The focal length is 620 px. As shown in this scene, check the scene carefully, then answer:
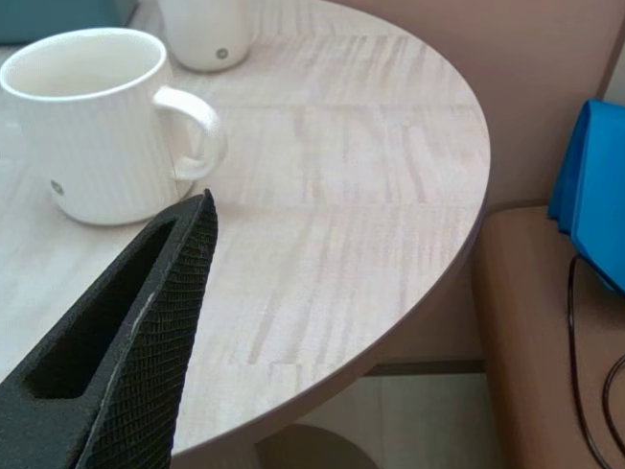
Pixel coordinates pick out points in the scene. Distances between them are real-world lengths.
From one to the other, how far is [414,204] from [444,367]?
810mm

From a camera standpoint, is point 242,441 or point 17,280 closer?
point 242,441

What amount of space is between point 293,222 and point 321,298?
2.89 inches

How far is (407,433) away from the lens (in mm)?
1056

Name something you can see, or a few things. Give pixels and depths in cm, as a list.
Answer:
- wide white handled mug (94, 121): 37.2 cm

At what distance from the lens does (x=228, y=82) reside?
0.559 metres

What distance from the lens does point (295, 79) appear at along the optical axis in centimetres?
55.4

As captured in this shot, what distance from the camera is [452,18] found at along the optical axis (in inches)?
29.41

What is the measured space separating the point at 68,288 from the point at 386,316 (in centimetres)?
18.7

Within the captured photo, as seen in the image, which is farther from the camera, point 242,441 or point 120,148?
point 120,148

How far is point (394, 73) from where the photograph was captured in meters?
0.546

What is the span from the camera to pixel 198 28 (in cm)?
54.5

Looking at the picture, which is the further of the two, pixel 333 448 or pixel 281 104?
pixel 333 448

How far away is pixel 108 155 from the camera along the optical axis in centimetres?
38.9

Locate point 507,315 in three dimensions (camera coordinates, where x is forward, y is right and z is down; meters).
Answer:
(0.713, 0.233, 0.097)

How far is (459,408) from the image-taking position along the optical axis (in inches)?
42.21

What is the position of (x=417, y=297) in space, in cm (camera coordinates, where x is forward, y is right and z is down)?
(33.7, 5.8, 3.5)

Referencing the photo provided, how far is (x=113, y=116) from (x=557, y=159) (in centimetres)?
68.9
